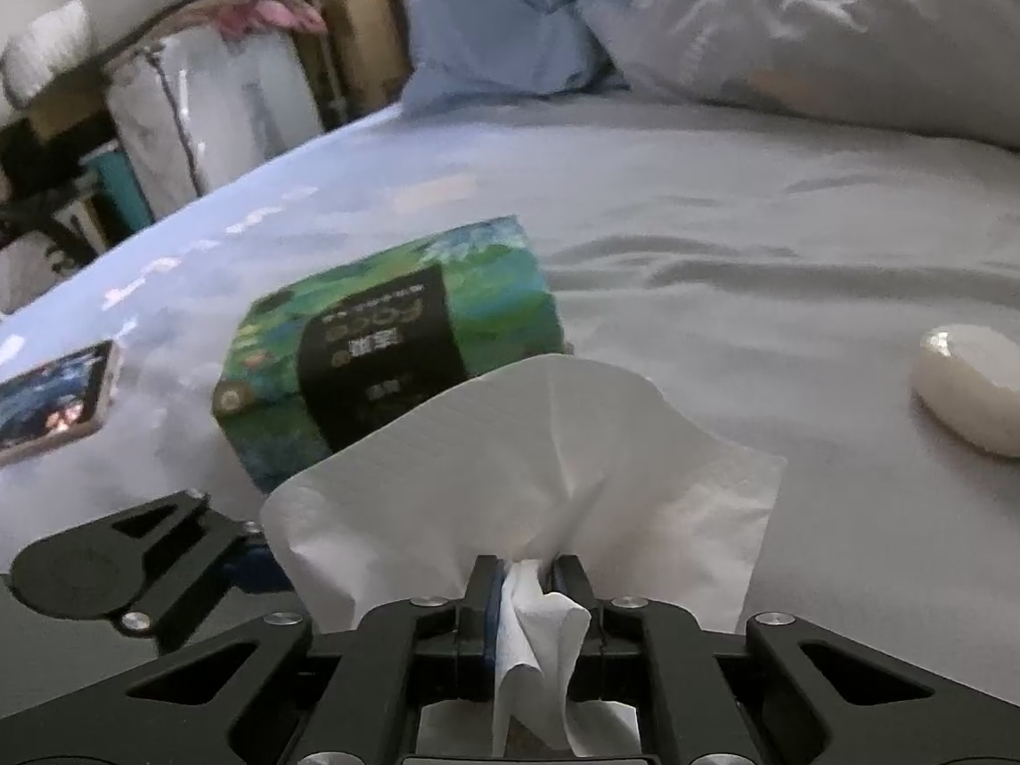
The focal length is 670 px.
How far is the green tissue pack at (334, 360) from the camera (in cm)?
24.0
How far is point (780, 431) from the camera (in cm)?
21.3
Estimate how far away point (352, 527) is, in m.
0.14
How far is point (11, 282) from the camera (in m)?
1.10
